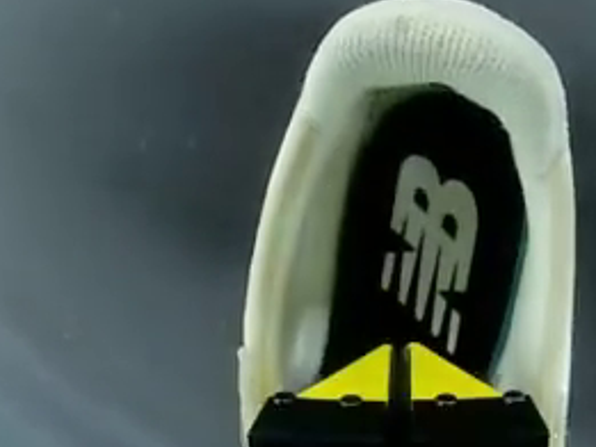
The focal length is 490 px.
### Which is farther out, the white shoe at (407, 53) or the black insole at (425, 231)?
the black insole

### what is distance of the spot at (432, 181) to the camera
12.4 cm

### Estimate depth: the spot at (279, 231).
11.7 cm

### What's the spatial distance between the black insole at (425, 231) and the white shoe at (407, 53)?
5.4 cm

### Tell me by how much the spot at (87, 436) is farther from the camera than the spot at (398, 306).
9.5 cm

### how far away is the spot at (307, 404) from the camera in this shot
9.0 cm

